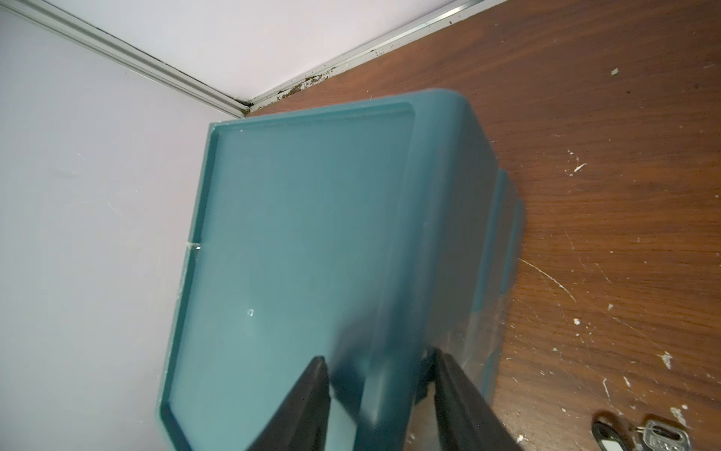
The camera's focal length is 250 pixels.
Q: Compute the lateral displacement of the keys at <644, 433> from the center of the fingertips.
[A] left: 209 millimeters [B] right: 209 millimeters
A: B
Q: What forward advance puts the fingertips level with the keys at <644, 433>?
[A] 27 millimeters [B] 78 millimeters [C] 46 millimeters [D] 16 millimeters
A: C
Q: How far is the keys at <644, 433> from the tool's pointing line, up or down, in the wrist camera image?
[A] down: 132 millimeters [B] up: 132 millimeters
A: A
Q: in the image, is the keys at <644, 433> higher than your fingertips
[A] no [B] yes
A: A
